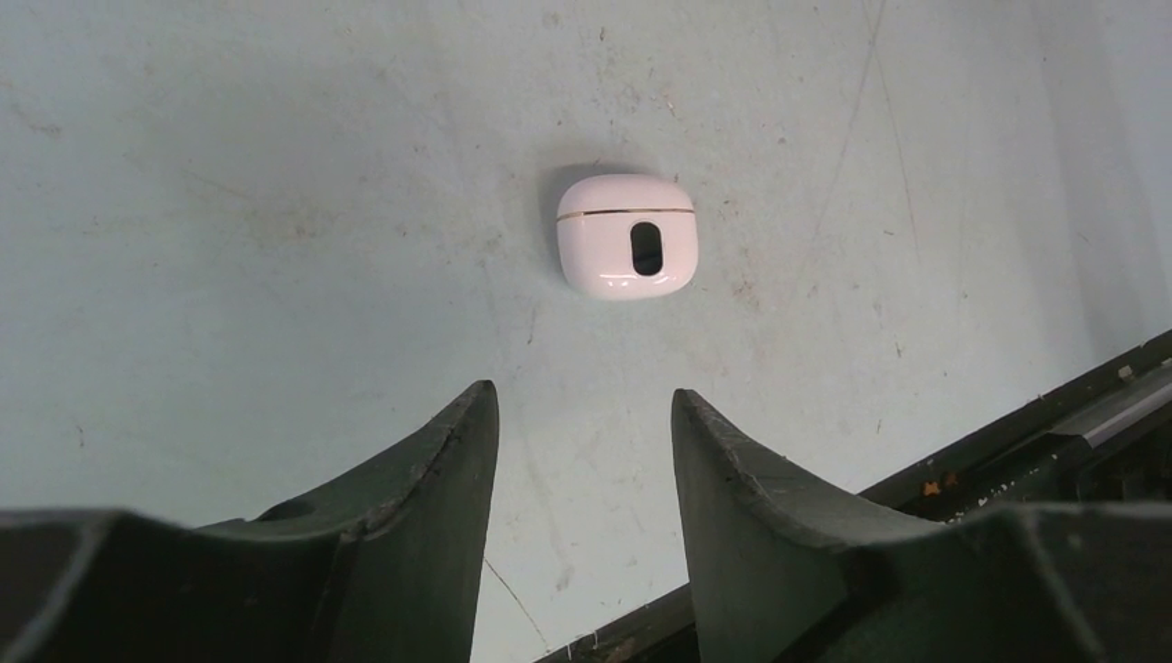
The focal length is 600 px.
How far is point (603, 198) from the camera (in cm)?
20.4
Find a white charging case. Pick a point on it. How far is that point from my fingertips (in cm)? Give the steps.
Where the fingertips would meet: pixel (580, 403), depth: about 14.9 cm
White charging case: pixel (628, 245), depth: about 20.5 cm
Forward = object depth - fingertip depth = 20.5 - 14.9 = 5.6 cm
Right of the fingertips: about 1.6 cm
Down from the fingertips: about -4.8 cm
Distance = sqrt(forward^2 + right^2 + down^2) = sqrt(5.6^2 + 1.6^2 + (-4.8)^2) = 7.5 cm
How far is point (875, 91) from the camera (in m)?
0.291
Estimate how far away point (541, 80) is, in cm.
22.0
